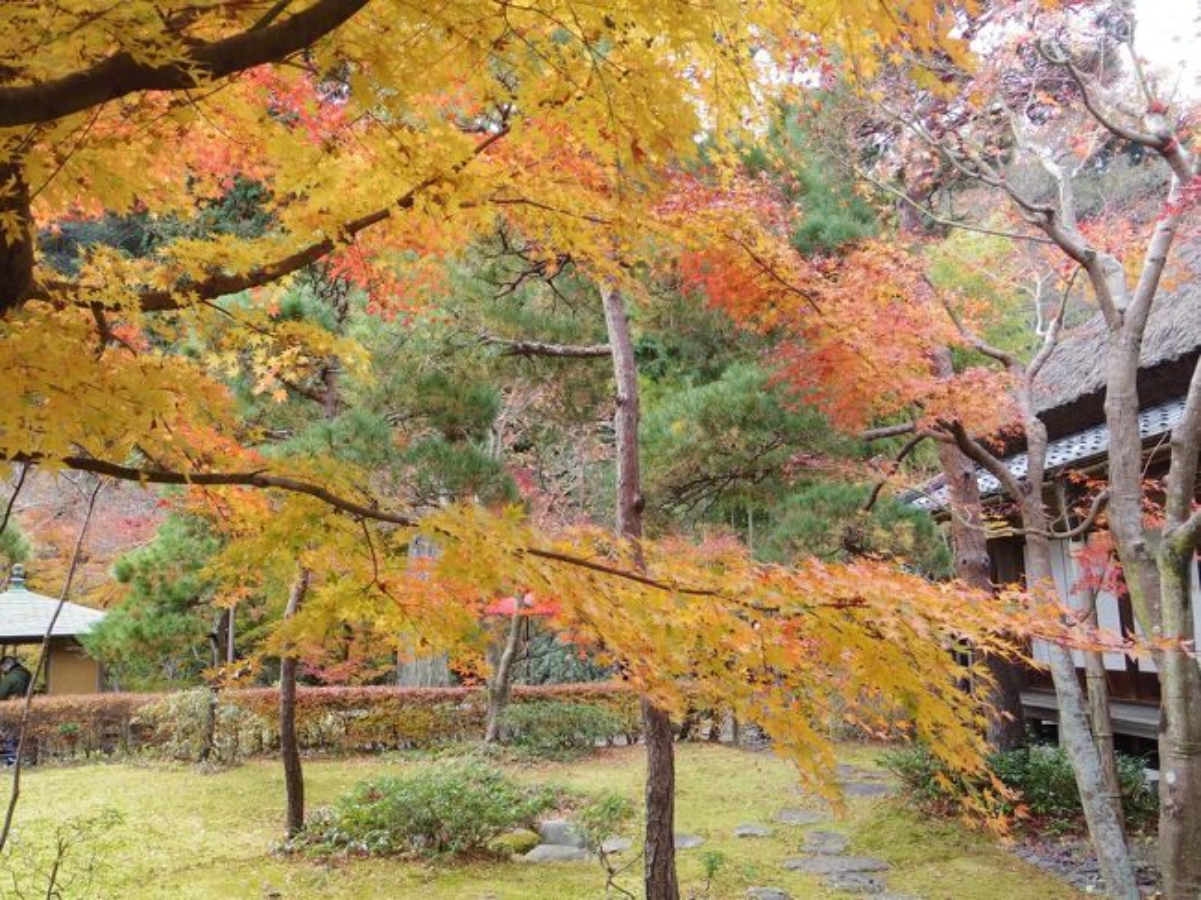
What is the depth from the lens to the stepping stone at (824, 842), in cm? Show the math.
Edge pixels: (802, 842), (847, 844)
True size parallel to the image plane ≈ 37.6 cm
Size in the image = sqrt((847 - 802)^2 + (844 - 842)^2) = 45 px
Focal length ≈ 920 px
Distance = focal length * true size / size in the image = 920 * 37.6 / 45 = 768.7 cm
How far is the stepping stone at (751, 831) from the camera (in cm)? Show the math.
Edge pixels: (733, 831), (773, 831)
True size parallel to the image plane ≈ 34.9 cm
Size in the image = 773 - 733 = 40 px
Distance = focal length * true size / size in the image = 920 * 34.9 / 40 = 802.7 cm
